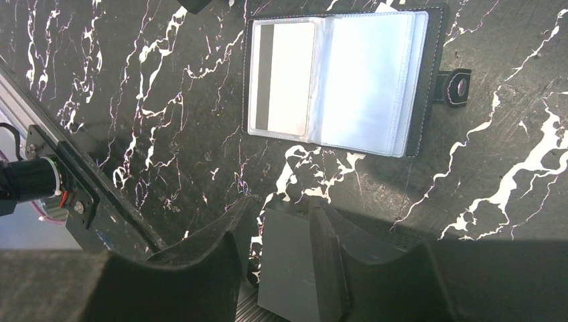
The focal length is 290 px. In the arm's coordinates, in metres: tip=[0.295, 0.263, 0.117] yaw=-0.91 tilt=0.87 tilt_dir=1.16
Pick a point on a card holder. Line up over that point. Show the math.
Card holder: at (334, 90)
Spot straight below the gripper: (342, 172)
Offset right in the image ≈ -0.003 m
Offset up in the image ≈ 0.063 m
Image right, in the arm's axes = (cos(yaw), sin(yaw)) = (cos(-0.91), sin(-0.91)) = (0.614, -0.790)
Image up, in the arm's axes = (-sin(yaw), cos(yaw)) = (0.790, 0.614)
Move = offset right * image right + offset up * image up = -0.003 * (0.614, -0.790) + 0.063 * (0.790, 0.614) = (0.048, 0.041) m
Goal = tip + move = (0.295, 0.263) + (0.048, 0.041) = (0.343, 0.304) m
Length of the move = sqrt(0.048^2 + 0.041^2) = 0.063 m
Lined up to begin with (within 0.02 m)? 0.063 >= 0.02, so no
